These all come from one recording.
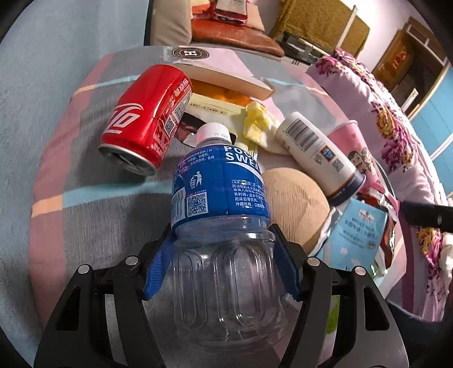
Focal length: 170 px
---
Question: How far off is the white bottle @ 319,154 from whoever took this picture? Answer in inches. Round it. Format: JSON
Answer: {"value_in": 6}

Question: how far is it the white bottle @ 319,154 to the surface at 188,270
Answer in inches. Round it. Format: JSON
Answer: {"value_in": 6}

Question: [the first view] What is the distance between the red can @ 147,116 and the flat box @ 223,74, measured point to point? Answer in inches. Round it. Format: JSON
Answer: {"value_in": 5}

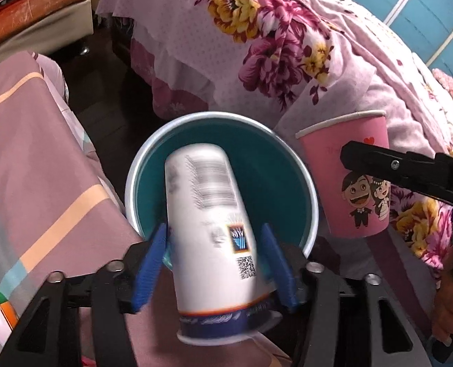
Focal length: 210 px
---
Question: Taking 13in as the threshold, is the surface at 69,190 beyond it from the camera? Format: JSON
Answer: {"value": false}

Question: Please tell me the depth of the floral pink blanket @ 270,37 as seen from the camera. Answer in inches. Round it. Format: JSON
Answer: {"value_in": 9}

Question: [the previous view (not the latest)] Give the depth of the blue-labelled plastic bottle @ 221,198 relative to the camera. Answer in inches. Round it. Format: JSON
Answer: {"value_in": 3}

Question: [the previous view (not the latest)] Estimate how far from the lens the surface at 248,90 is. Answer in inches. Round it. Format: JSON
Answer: {"value_in": 8}

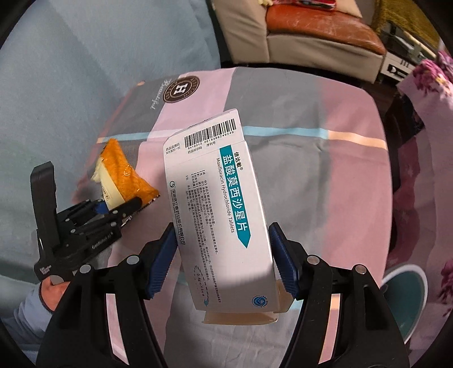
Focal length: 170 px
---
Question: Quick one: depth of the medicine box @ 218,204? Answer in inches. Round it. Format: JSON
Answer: {"value_in": 4}

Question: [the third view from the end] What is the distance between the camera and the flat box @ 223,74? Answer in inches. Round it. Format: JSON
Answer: {"value_in": 7}

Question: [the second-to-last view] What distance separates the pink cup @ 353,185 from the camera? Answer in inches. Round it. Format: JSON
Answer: {"value_in": 5}

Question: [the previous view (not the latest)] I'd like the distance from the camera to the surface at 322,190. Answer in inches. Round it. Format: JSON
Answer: {"value_in": 6}

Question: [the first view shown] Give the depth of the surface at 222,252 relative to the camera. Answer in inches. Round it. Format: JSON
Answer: {"value_in": 3}

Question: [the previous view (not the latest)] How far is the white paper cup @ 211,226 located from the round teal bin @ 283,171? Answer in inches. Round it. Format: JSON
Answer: {"value_in": 9}

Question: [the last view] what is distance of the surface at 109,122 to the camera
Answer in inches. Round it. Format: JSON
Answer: {"value_in": 14}

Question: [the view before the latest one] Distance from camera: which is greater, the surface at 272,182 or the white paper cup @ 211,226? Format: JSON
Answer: {"value": "surface at 272,182"}

